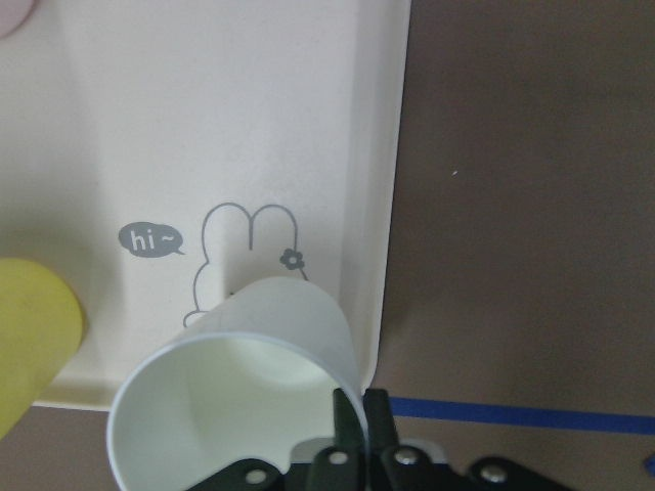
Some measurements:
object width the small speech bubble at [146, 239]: 1.5 cm.
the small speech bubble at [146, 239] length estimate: 2.8 cm.
